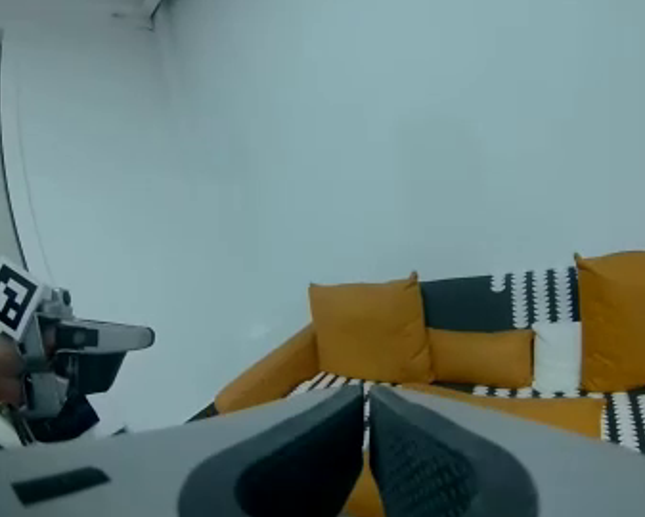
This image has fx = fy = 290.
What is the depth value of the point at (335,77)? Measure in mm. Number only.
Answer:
994
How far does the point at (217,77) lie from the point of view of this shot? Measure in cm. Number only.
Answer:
140.9
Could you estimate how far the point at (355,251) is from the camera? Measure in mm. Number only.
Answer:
1191
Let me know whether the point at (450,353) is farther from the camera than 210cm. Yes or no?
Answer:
no
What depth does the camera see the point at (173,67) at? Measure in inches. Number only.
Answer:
64.3
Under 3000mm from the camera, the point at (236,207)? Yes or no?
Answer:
yes
